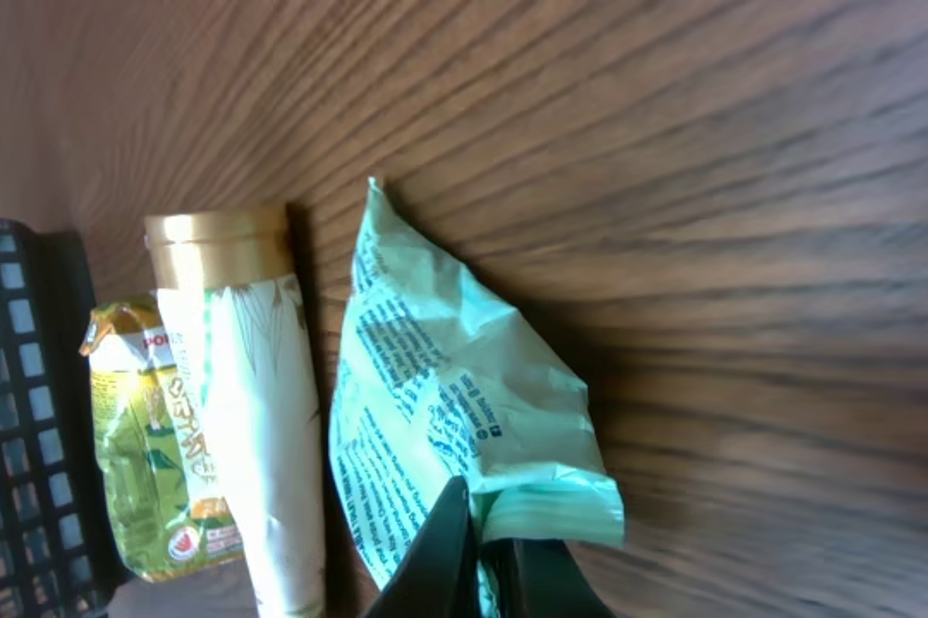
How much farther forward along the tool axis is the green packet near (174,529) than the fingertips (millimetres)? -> That'd be 122 millimetres.
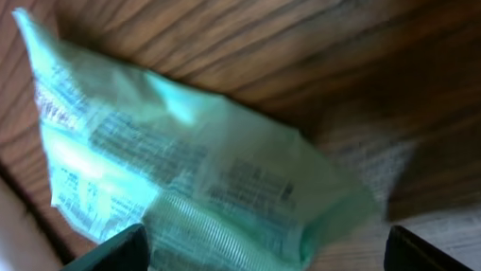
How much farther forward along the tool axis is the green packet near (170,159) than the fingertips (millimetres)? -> That'd be 24 millimetres.
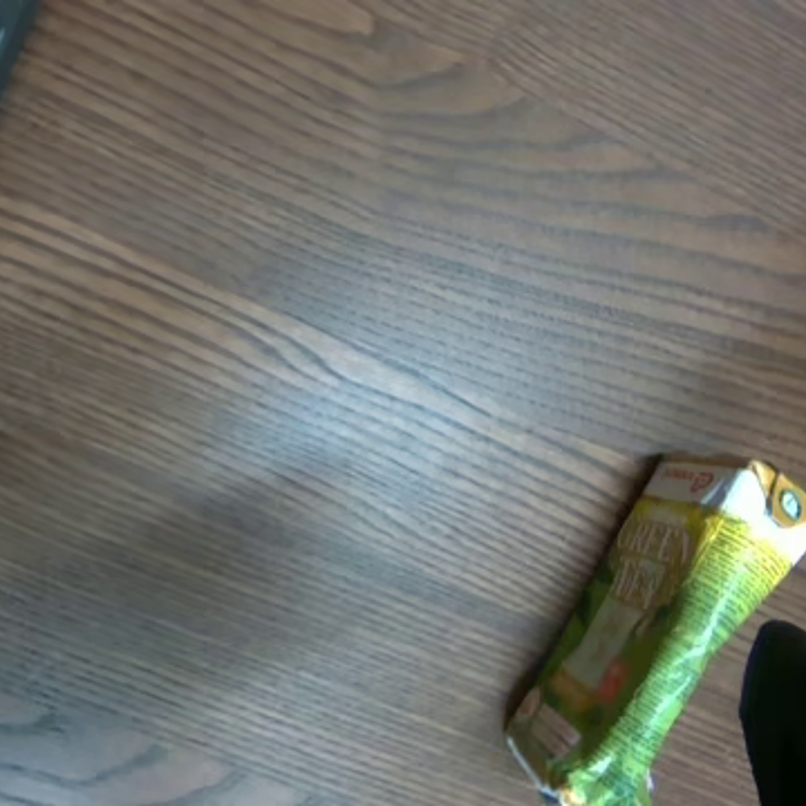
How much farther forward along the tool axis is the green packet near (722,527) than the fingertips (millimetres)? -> That'd be 130 millimetres.
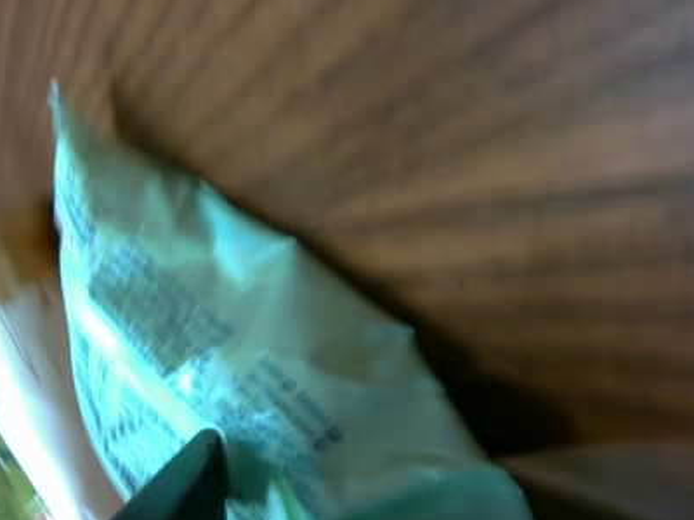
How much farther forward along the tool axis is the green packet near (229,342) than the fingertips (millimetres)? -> That'd be 10 millimetres.
